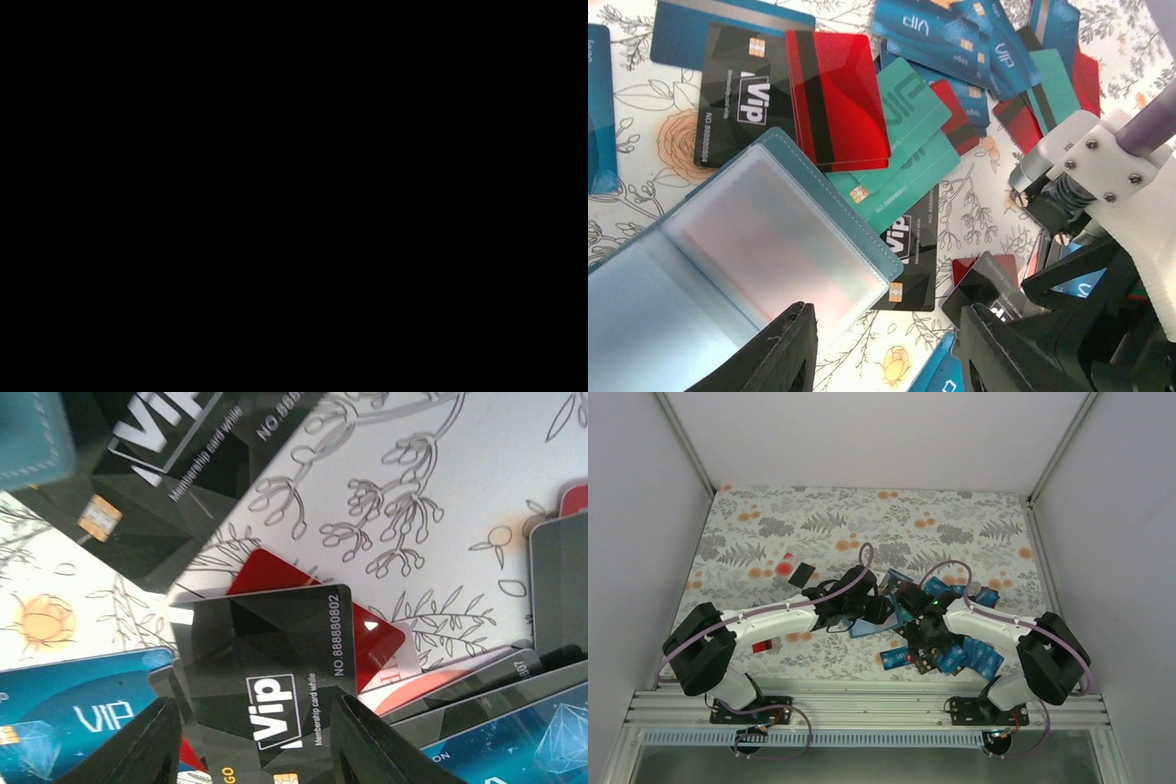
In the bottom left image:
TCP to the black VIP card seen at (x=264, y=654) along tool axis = 2cm
